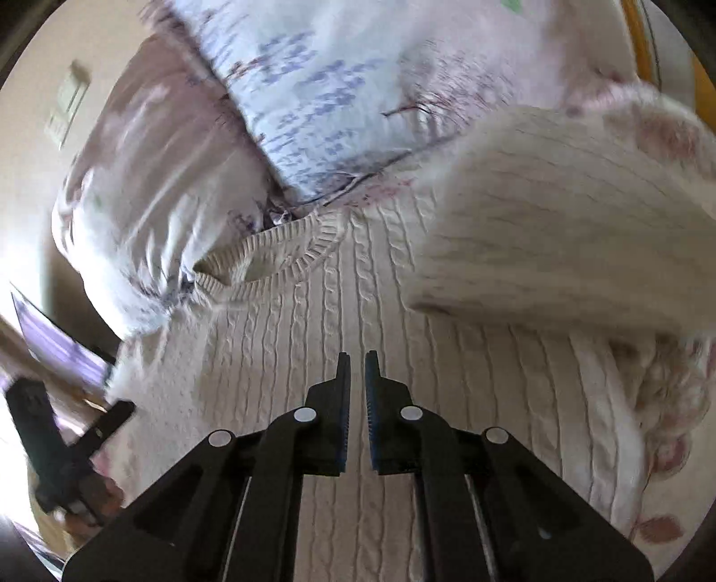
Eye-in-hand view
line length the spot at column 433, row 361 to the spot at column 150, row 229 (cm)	35
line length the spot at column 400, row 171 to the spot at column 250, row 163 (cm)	17
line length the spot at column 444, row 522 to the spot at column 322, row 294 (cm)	18
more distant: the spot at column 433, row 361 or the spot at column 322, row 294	spot at column 322, row 294
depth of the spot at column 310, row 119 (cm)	22
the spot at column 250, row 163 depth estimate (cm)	28
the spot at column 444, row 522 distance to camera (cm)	4
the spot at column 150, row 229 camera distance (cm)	27
